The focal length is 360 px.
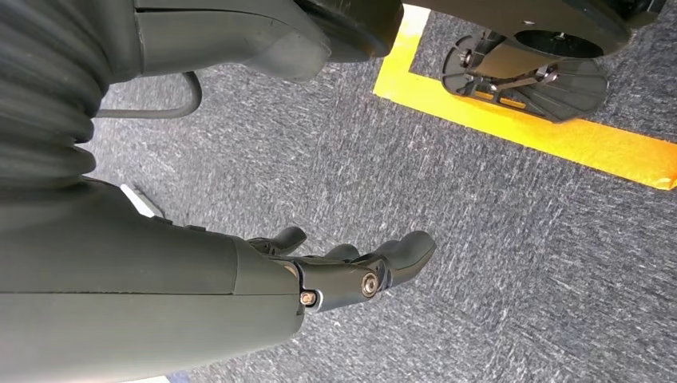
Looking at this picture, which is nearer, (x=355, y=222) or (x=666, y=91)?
(x=666, y=91)

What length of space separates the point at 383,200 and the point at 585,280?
0.22 m

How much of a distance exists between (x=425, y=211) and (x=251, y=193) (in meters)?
0.28

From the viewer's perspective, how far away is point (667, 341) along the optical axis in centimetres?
31.6

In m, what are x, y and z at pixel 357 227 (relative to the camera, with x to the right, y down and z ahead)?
(0.026, 0.050, 0.461)

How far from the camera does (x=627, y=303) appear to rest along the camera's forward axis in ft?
1.07

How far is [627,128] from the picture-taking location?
1.077 ft

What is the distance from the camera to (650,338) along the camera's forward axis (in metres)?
0.32

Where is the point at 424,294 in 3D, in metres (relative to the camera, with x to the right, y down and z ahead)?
(0.103, 0.124, 0.421)

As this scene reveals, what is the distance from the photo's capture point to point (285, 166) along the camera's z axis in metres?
0.52

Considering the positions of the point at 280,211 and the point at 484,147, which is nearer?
the point at 484,147

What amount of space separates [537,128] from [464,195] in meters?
0.10

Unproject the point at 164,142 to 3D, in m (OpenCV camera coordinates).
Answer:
(-0.324, -0.088, 0.668)

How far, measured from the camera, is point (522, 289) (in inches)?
14.46

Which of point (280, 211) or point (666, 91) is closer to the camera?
point (666, 91)

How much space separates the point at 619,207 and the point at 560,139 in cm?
8.2

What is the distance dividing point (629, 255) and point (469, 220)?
5.62 inches

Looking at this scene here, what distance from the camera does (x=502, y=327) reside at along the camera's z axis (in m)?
0.38

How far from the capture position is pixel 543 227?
1.169ft

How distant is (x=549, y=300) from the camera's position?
0.36 meters

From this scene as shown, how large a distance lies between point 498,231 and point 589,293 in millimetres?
98
